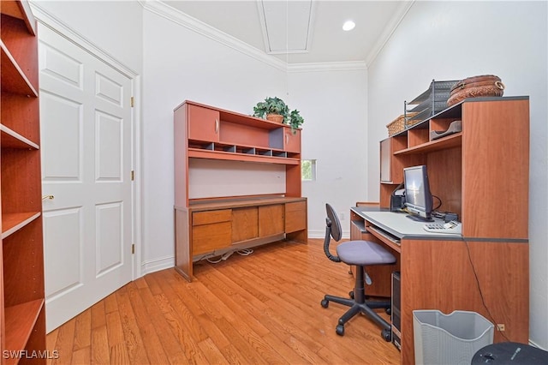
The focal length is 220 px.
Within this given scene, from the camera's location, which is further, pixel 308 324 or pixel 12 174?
pixel 308 324

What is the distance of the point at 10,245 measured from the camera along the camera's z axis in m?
1.01

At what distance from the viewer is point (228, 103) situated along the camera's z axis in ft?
10.8

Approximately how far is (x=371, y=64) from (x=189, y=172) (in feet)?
11.3

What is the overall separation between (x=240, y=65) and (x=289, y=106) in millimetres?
1108

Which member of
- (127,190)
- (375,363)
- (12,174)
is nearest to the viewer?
(12,174)

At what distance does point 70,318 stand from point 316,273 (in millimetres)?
2236

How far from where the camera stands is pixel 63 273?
5.53 ft

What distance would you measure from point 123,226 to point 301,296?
1.93m

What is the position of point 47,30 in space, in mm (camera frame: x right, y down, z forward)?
(-1672, -1122, 1602)

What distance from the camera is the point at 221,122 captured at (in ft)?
10.1

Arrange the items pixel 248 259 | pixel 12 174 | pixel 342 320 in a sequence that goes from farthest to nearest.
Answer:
pixel 248 259, pixel 342 320, pixel 12 174

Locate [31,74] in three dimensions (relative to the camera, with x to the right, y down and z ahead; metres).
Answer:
(-1.17, -0.52, 1.04)

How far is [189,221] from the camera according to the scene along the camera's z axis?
2369 millimetres

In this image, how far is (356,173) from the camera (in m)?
3.92

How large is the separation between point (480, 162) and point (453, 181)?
0.77m

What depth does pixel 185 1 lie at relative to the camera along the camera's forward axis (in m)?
2.55

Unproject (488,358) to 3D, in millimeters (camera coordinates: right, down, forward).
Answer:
(816, 670, 826)

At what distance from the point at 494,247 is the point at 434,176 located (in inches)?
38.8

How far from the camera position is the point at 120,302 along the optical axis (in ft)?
6.37

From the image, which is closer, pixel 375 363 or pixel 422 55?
pixel 375 363

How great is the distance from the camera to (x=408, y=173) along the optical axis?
1.98 meters
